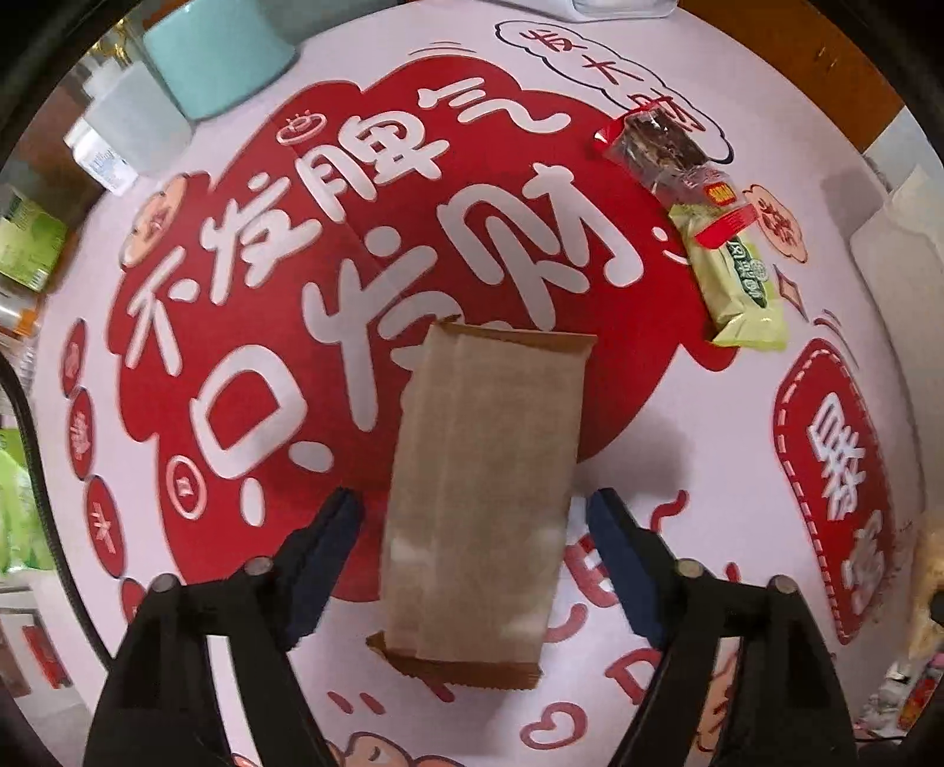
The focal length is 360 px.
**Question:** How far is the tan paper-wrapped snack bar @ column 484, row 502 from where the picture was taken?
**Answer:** 105 mm

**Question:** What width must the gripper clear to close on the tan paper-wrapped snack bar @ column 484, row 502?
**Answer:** 56 mm

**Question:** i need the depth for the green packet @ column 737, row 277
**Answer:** 114 mm

